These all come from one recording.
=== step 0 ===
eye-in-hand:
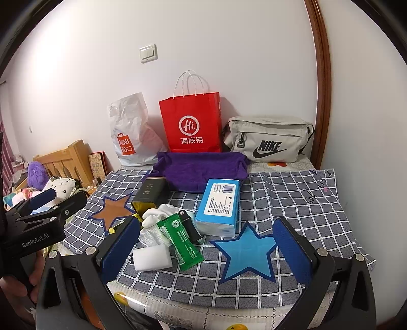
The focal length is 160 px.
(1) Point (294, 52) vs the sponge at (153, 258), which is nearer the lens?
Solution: sponge at (153, 258)
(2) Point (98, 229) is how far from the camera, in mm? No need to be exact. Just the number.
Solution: 380
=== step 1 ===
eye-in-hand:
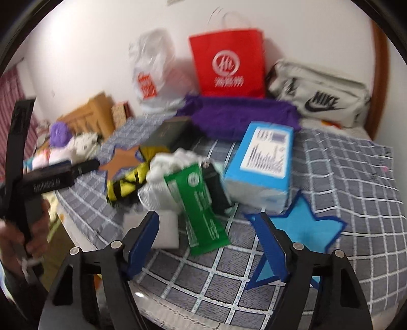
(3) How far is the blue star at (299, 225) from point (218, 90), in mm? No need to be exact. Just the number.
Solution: 481
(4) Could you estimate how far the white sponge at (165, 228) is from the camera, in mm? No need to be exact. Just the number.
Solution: 188
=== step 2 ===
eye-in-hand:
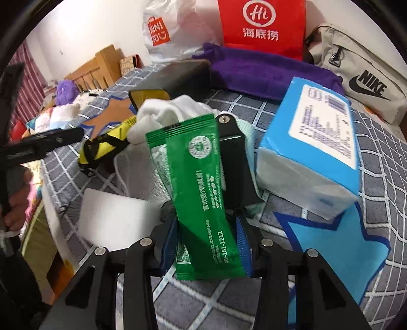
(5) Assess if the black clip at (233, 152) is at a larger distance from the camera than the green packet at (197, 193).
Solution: yes
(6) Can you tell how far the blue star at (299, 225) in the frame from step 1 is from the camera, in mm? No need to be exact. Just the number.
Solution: 188
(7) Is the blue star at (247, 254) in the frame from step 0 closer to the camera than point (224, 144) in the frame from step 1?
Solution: yes
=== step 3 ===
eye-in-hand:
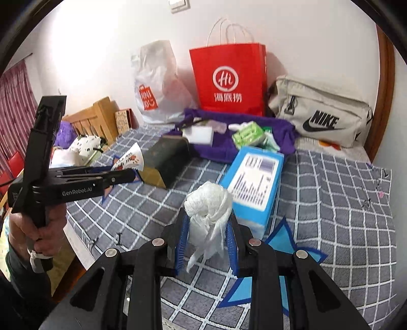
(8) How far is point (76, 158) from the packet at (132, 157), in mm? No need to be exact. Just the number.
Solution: 1071
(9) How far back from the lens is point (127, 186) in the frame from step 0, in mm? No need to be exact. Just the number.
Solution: 564
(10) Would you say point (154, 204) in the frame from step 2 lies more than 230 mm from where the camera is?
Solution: no
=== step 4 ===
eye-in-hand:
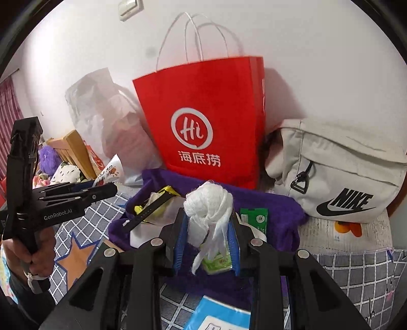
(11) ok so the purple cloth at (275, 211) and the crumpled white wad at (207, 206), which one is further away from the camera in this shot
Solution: purple cloth
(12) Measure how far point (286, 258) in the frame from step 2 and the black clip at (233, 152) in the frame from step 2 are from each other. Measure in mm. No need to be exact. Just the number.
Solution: 89
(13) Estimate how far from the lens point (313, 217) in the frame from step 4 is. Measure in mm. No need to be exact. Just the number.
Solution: 261
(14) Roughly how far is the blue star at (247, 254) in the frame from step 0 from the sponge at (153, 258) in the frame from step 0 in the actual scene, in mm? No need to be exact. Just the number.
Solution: 200
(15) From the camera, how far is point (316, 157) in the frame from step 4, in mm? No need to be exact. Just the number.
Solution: 208
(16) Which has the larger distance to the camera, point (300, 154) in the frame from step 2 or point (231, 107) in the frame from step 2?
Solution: point (231, 107) in the frame from step 2
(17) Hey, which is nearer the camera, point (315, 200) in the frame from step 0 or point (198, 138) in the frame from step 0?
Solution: point (315, 200) in the frame from step 0
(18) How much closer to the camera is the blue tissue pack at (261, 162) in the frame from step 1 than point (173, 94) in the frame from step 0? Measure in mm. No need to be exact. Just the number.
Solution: 440
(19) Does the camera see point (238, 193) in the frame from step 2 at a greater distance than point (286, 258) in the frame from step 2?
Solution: yes
